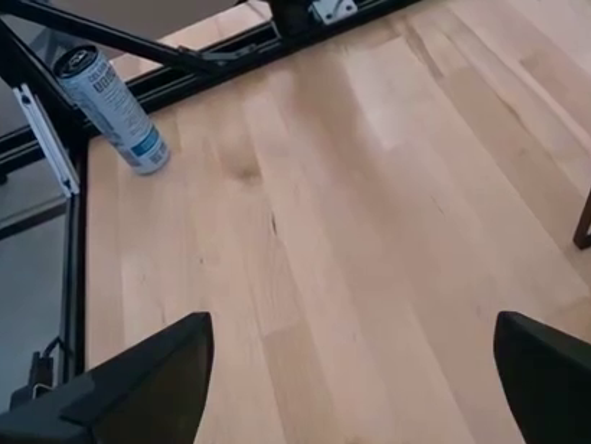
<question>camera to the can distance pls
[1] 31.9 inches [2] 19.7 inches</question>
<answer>2</answer>
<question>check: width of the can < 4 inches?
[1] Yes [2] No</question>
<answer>1</answer>
